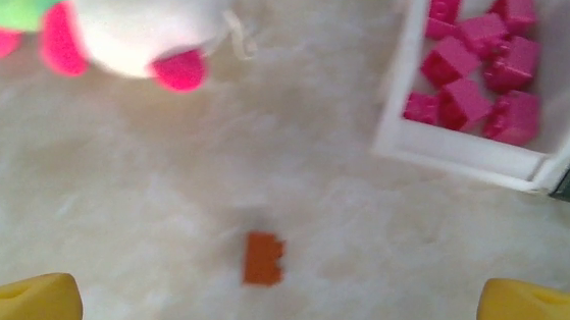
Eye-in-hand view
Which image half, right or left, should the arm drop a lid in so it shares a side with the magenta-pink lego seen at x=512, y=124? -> right
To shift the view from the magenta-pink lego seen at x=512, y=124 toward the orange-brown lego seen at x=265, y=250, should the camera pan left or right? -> left
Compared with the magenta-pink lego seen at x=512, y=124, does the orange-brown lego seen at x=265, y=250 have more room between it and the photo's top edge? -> yes
